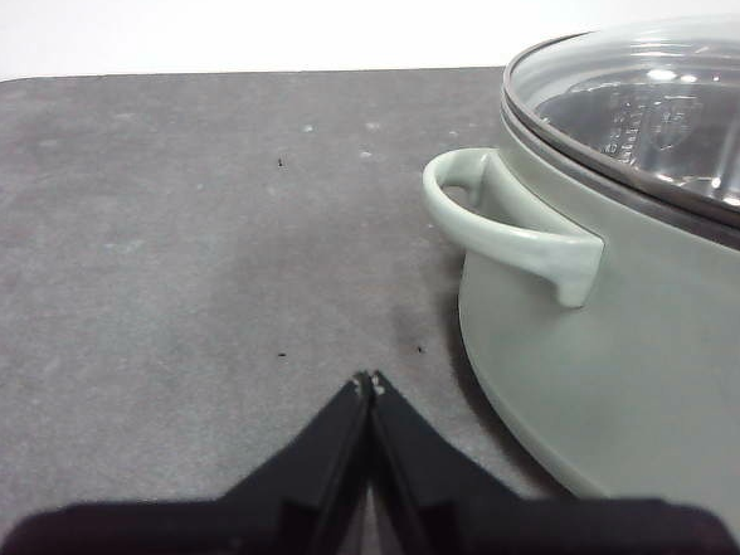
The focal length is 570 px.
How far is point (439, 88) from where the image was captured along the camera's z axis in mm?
684

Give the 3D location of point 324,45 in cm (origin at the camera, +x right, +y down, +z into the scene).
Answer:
(-5.9, -29.7, 73.3)

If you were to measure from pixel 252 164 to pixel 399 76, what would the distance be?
0.307 m

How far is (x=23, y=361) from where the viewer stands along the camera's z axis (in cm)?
29.4

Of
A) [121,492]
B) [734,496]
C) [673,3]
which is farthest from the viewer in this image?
[673,3]

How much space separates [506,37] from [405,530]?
2.592 ft

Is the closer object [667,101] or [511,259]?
[511,259]

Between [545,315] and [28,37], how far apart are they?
28.71 inches

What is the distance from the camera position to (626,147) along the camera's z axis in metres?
0.306

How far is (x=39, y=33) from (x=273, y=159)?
39.3cm

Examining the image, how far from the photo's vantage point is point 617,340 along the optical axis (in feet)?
0.583

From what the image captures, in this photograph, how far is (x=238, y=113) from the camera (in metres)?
0.604

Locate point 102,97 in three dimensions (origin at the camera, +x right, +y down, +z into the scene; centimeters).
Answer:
(-29.7, -20.0, 63.7)

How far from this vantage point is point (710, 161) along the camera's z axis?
0.314m

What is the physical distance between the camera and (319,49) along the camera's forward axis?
0.735 meters

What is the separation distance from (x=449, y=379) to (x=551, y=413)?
0.081 metres

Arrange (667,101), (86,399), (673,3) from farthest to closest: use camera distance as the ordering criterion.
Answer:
(673,3)
(667,101)
(86,399)

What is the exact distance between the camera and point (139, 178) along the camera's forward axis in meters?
0.473

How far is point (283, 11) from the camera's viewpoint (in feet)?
2.306

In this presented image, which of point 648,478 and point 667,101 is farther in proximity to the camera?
point 667,101

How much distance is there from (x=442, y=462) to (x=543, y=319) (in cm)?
12.5

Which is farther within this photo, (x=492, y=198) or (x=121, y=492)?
(x=121, y=492)

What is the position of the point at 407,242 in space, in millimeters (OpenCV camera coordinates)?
(26, -25, 397)
